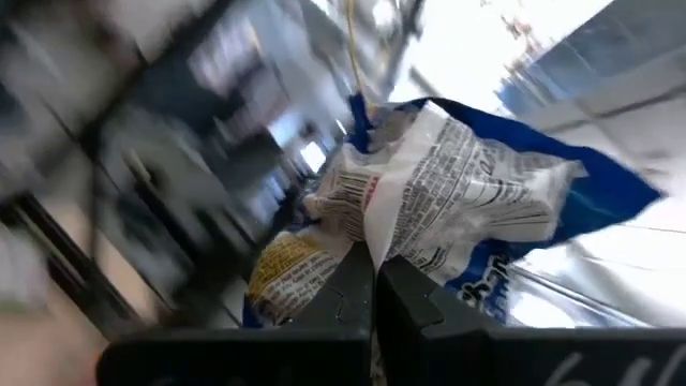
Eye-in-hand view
Is the surface at (x=352, y=269) more than 2 inches from where the picture was taken? Answer in JSON.
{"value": true}

Is the surface at (x=537, y=217) more than 10 inches from where the picture was taken? Answer in JSON.
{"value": false}

Is the surface at (x=369, y=242) more than 3 inches from where the picture was taken? Answer in JSON.
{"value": true}

Is the surface at (x=43, y=306) more than 10 inches from where the picture was taken? Answer in JSON.
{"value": true}

